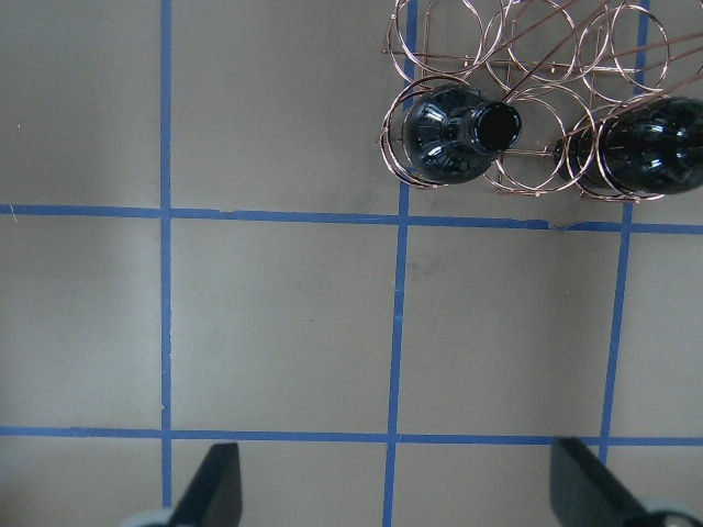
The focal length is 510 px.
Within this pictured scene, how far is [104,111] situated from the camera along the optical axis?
506 mm

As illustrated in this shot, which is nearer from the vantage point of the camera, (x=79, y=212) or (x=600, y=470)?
(x=600, y=470)

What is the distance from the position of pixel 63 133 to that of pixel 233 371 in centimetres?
29.7

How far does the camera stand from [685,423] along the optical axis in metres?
0.56

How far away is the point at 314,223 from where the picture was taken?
0.53 m

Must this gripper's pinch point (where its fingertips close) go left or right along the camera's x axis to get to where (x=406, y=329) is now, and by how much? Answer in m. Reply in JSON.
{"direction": "right", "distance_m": 0.041}

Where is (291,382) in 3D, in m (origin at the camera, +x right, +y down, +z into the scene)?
(-0.071, 0.132, 0.545)

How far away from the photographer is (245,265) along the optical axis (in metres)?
0.53

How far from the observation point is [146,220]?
52.1 centimetres

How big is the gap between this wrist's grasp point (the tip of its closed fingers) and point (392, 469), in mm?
437

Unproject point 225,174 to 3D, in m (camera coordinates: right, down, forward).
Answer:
(-0.135, -0.088, 0.517)

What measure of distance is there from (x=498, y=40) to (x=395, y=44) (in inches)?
3.91

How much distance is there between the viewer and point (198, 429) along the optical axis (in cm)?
55.0

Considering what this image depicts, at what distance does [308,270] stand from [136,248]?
0.18m

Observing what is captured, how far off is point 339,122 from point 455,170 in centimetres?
19.4

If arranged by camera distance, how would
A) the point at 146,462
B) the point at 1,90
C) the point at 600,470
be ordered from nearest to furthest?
the point at 600,470
the point at 1,90
the point at 146,462

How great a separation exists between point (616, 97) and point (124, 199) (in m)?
0.51

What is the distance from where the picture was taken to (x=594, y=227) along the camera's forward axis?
1.752 ft

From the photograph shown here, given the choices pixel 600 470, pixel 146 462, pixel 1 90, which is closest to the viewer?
pixel 600 470

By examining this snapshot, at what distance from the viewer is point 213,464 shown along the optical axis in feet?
0.42

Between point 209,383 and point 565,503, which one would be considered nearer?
point 565,503

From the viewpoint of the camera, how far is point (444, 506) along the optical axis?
0.57m

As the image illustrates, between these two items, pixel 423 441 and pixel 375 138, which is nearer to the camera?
pixel 375 138

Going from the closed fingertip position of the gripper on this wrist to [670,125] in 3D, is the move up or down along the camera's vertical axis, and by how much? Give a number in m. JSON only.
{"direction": "up", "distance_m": 0.156}

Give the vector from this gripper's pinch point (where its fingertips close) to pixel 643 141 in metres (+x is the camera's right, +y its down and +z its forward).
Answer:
(0.199, -0.148, 0.214)

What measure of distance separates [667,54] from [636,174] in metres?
0.19

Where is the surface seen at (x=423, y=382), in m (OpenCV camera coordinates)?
(0.071, 0.132, 0.549)
